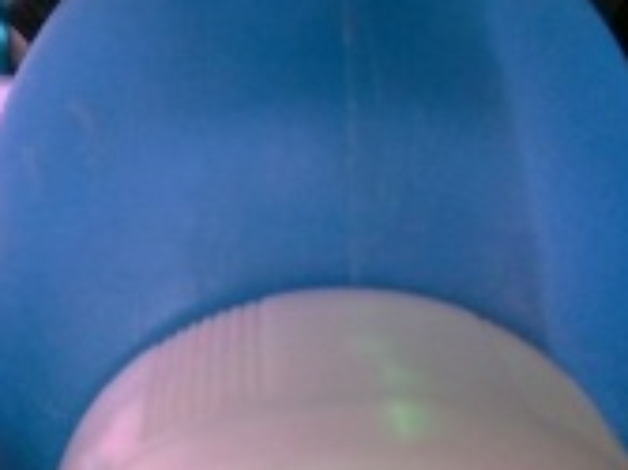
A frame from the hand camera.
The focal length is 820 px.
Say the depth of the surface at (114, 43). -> 8.3 centimetres.
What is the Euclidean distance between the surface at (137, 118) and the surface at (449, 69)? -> 3.1 centimetres.
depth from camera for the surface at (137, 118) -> 8.0 centimetres.
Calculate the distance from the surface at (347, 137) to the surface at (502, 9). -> 2.3 centimetres.
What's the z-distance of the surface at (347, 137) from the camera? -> 7.9 centimetres.
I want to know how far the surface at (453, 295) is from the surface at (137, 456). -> 3.4 centimetres.
